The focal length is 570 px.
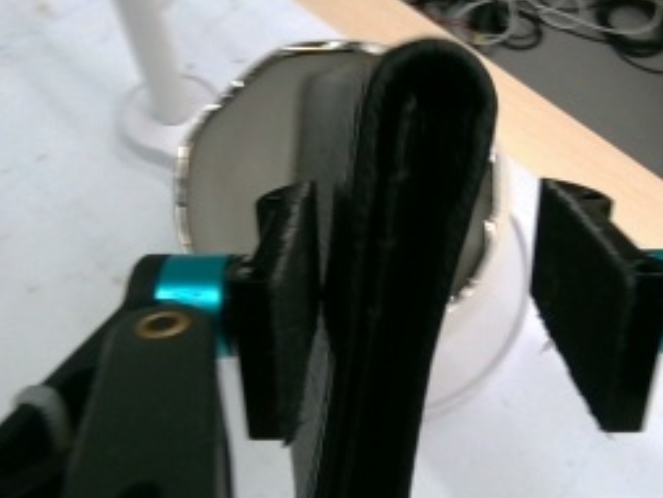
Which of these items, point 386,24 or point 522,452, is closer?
point 522,452

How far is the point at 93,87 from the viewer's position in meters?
0.361

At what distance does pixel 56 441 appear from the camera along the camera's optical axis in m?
0.073

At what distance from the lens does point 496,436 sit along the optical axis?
261mm

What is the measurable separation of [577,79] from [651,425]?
117.0 cm

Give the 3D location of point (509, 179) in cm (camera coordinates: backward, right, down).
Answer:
(-32.8, 10.5, -4.1)

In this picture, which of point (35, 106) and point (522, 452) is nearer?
point (522, 452)

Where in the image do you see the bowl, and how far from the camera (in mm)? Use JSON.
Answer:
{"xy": [221, 182], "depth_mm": 243}

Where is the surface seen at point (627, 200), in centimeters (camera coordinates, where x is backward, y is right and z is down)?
(-34.7, 18.8, -3.1)

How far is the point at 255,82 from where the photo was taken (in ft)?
0.796

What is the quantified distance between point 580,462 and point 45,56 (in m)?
0.385

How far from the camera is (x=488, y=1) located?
1.343m

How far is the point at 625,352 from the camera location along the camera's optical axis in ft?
0.261

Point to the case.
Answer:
(410, 182)

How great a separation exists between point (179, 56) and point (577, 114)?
1.064 m

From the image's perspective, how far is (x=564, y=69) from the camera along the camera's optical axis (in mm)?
1271

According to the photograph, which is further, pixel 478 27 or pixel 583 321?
pixel 478 27

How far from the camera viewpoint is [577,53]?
129.5cm

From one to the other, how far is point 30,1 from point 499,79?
0.319 m
